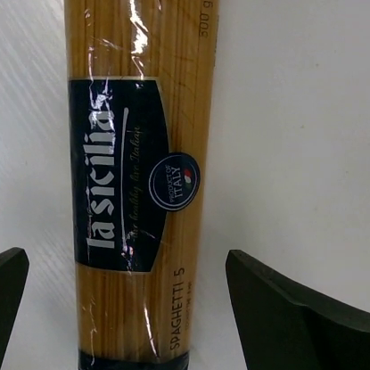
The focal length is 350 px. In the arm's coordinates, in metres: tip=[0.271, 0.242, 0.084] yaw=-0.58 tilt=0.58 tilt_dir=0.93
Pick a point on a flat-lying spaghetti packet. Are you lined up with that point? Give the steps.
Flat-lying spaghetti packet: pixel (140, 192)
Spot straight below the gripper: (125, 226)
Gap right in the picture: about 0.008 m
Gap up in the picture: about 0.019 m
Picture right, in the arm's axes = (cos(yaw), sin(yaw)) = (cos(-0.58), sin(-0.58)) = (0.836, -0.548)
Picture up, in the arm's axes = (-sin(yaw), cos(yaw)) = (0.548, 0.836)
Move = gap right * picture right + gap up * picture up = 0.008 * (0.836, -0.548) + 0.019 * (0.548, 0.836) = (0.017, 0.011) m
New position = tip + move = (0.271, 0.242) + (0.017, 0.011) = (0.288, 0.253) m
Length of the move = sqrt(0.017^2 + 0.011^2) = 0.02025 m
Lined up (within 0.02 m)? 0.02025 >= 0.02, so no
